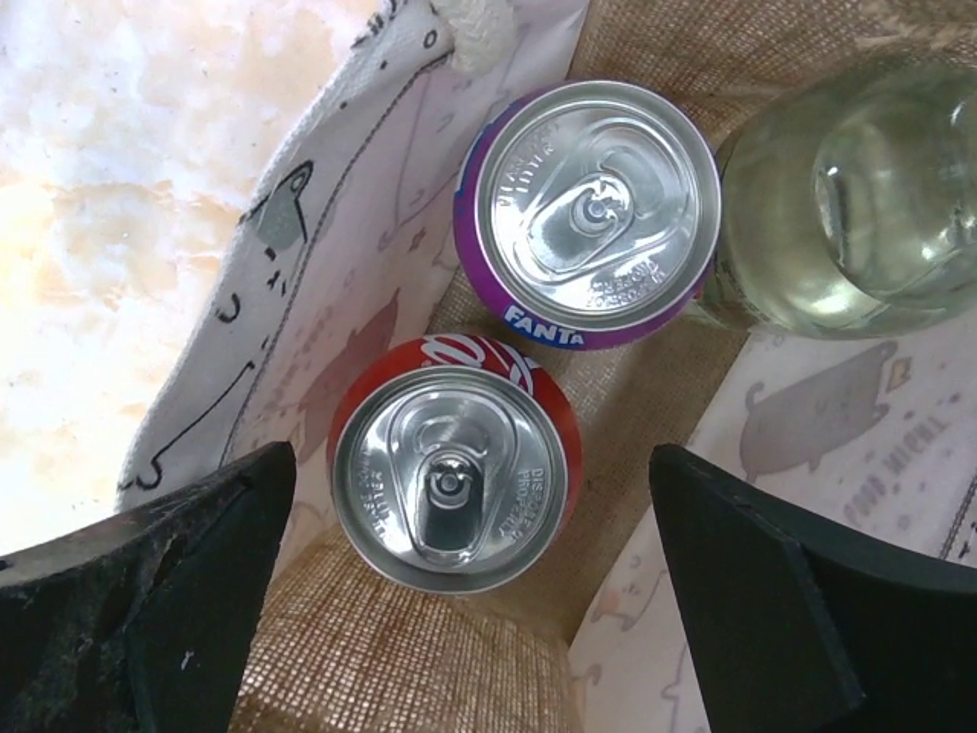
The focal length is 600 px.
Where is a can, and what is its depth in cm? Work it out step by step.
Position in the image: (455, 454)
Endpoints: (454, 335), (454, 593)
Size in pixels = 593 - 335 = 258 px
Actual size ≈ 6.0 cm
Depth = focal length * actual size / size in pixels = 600 * 6.0 / 258 = 14.0 cm
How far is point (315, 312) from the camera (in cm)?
13.5
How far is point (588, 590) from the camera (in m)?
0.26
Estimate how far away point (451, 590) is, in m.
0.14
